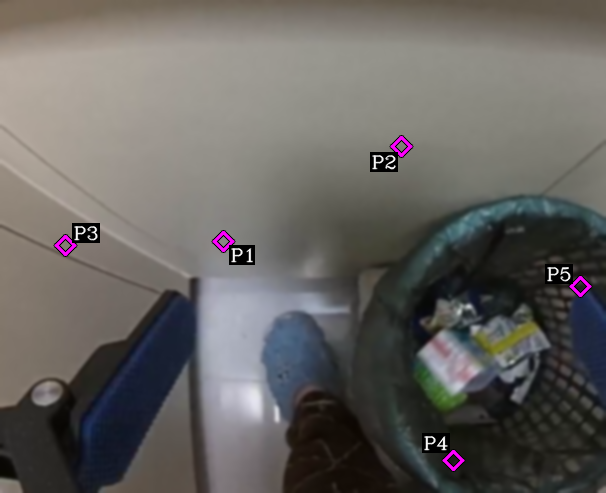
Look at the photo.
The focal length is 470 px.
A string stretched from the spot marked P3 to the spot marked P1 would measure 18.3 cm.
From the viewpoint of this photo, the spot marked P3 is 41.4 cm away.
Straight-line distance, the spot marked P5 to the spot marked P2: 31.0 cm.
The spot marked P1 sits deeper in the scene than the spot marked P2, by 25.8 cm.
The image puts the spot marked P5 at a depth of 44.0 cm.
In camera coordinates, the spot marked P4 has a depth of 36.4 cm.
